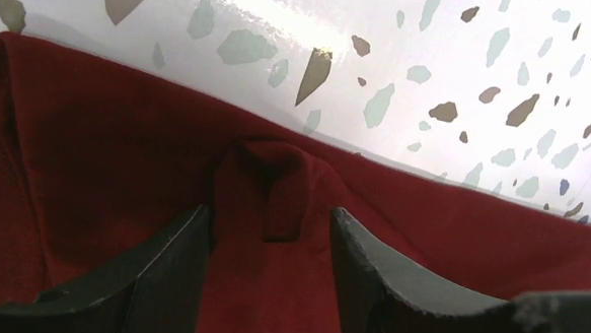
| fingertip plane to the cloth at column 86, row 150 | 0.3 inches |
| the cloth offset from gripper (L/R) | 2.4 inches to the left |
